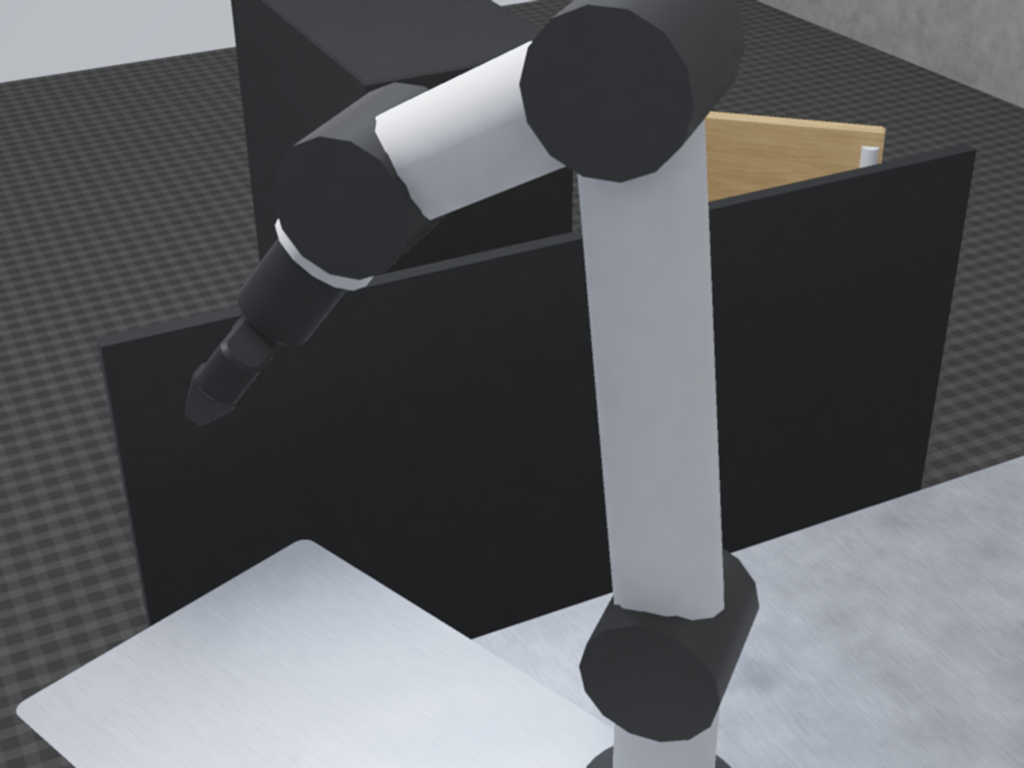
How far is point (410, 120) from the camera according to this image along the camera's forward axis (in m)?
0.924

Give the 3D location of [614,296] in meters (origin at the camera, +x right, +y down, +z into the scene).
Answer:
(0.062, -0.053, 0.882)

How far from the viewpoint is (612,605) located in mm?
1029

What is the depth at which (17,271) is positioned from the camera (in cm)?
386.8

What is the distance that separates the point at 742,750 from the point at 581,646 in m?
0.185

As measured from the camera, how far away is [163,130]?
4746 millimetres

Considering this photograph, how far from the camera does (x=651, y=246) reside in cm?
85.8

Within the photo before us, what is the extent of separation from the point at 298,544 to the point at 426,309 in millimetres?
292

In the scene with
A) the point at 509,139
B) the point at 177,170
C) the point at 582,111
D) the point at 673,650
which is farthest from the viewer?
the point at 177,170

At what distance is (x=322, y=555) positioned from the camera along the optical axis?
4.758 ft

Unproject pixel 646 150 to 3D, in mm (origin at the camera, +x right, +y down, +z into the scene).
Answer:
(75, -130, 808)

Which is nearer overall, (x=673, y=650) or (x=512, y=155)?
(x=512, y=155)

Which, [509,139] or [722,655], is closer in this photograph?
[509,139]

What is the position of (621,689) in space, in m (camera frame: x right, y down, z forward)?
(0.077, 0.214, 1.015)

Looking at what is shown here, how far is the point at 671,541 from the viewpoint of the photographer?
3.150ft

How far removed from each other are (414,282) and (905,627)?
2.001 ft

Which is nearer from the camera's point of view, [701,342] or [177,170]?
[701,342]

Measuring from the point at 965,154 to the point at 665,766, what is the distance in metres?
1.060

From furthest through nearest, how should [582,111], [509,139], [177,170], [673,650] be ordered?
[177,170], [673,650], [509,139], [582,111]

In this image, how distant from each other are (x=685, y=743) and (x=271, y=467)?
2.213 ft

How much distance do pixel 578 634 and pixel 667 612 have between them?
0.369 metres

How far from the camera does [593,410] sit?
1747mm

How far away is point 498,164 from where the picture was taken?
891 mm
